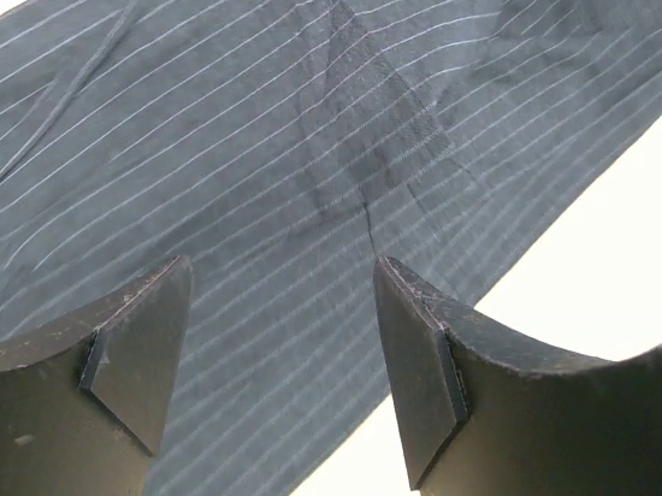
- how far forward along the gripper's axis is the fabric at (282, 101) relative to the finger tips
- Roughly 11.4 centimeters.
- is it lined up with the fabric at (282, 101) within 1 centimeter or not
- No.
